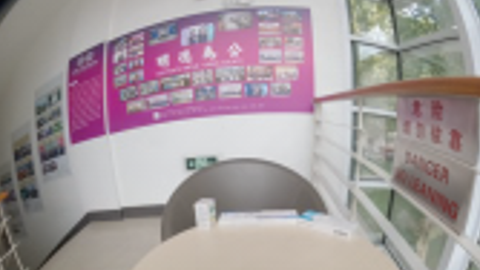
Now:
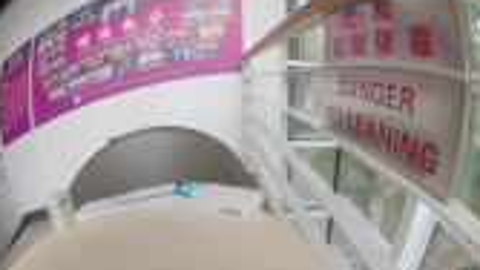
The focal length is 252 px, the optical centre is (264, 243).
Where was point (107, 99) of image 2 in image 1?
[188, 120]
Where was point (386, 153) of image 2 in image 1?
[431, 205]
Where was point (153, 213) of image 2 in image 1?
[286, 228]
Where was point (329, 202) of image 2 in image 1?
[391, 235]
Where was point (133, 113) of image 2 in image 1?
[212, 138]
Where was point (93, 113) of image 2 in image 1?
[173, 131]
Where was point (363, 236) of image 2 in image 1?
[413, 258]
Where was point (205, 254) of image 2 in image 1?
[330, 254]
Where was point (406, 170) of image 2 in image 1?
[441, 217]
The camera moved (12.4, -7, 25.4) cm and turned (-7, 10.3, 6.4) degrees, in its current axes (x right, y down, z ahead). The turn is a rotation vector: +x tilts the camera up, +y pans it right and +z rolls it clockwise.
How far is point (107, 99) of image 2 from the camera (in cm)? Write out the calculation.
Match in image 1: (188, 120)
Lens distortion: too large to triangulate
Estimated depth ≈ 161.9 cm
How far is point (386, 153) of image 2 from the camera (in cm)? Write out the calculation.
Match in image 1: (431, 205)
Lens distortion: too large to triangulate
Estimated depth ≈ 34.4 cm
